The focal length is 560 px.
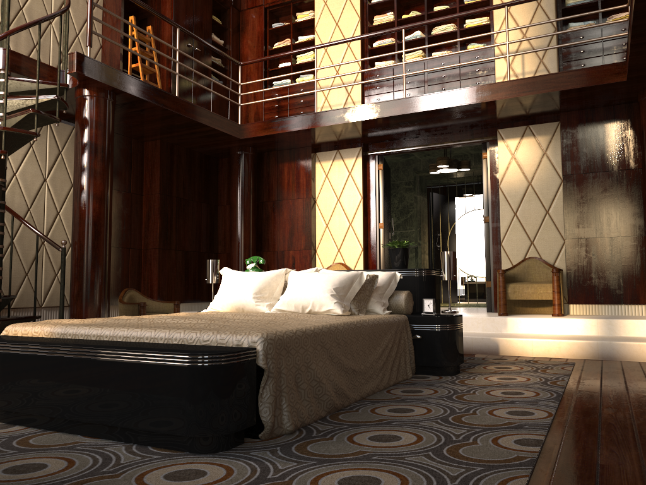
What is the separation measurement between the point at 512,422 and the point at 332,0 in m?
5.80

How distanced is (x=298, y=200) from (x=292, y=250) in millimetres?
592

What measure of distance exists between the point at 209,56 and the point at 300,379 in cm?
555

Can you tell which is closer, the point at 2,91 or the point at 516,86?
the point at 2,91

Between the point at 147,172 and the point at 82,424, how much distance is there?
463 centimetres

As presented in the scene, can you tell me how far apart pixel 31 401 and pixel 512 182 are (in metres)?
4.76

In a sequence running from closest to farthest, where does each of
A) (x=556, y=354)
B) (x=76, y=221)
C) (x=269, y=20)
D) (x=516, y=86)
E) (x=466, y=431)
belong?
(x=466, y=431)
(x=556, y=354)
(x=76, y=221)
(x=516, y=86)
(x=269, y=20)

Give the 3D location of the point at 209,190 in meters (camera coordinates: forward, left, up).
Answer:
(7.00, 1.42, 0.65)

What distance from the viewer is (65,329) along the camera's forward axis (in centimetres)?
243

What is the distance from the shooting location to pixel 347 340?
2.56 metres

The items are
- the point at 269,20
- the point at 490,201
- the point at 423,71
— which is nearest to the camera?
the point at 423,71

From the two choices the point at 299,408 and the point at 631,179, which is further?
the point at 631,179

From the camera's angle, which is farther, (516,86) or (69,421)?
(516,86)

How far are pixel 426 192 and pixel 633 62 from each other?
395 centimetres

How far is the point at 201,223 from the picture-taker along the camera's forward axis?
683cm

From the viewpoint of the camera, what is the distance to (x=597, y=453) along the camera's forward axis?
1.80m

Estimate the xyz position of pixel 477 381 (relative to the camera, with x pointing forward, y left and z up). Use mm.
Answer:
(3166, -876, -784)

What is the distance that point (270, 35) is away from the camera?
7267 millimetres

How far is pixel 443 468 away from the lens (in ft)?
5.36

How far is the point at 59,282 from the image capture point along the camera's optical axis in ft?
17.4

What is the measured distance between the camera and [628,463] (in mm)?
1699

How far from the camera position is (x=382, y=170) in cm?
644

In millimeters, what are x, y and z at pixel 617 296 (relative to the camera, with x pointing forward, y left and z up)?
(5047, -2655, -487)
